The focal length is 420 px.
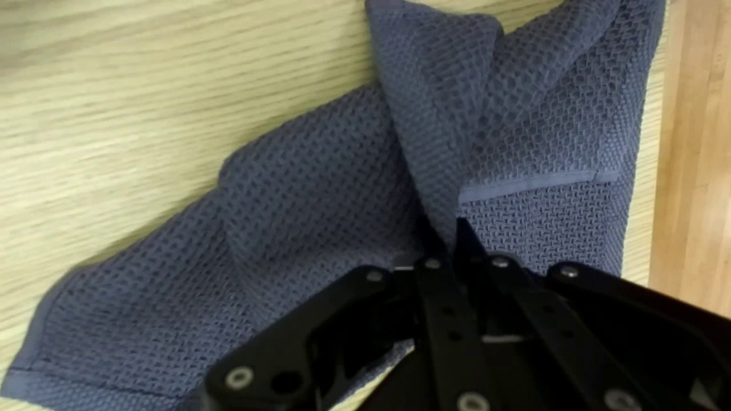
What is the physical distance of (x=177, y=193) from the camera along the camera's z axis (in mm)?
177

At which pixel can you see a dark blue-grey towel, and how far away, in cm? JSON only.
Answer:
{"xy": [320, 182], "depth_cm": 17.1}

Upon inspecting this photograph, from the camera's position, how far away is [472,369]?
7.7 cm

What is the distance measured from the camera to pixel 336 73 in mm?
180

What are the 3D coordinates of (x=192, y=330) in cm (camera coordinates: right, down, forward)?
(-7.9, 5.8, 18.6)

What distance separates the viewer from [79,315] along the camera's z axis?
0.170m

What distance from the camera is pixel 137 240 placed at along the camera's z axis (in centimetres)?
17.4

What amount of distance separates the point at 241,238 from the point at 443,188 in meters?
0.086

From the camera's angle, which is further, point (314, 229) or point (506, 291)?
point (314, 229)

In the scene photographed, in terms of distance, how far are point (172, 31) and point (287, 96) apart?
48mm

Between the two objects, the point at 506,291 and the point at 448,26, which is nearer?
the point at 506,291

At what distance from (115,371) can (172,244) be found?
6.5 cm

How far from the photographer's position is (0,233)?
0.162m

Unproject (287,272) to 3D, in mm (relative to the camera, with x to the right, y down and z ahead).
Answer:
(-36, 31, 184)

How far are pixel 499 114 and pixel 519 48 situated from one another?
0.027 meters

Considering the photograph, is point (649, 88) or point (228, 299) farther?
point (649, 88)

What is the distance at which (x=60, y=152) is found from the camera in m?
0.158

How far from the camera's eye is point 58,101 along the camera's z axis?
0.153m
